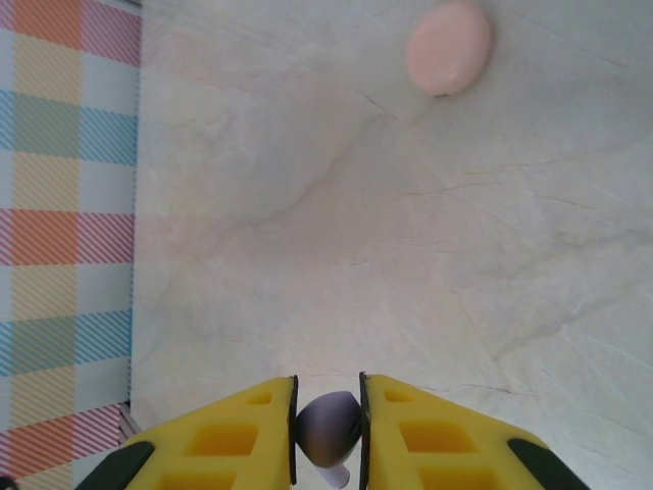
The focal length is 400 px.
Between the purple earbud located at [329, 432] and point [280, 264], the one more in the foreground is the purple earbud located at [329, 432].
Between point [52, 455] and point [205, 279], the one more in the foreground is point [205, 279].
Between point [352, 328] and point [425, 373], the one more in the foreground is point [425, 373].
Between point [260, 282] and point [145, 181], the one more in the foreground is point [260, 282].
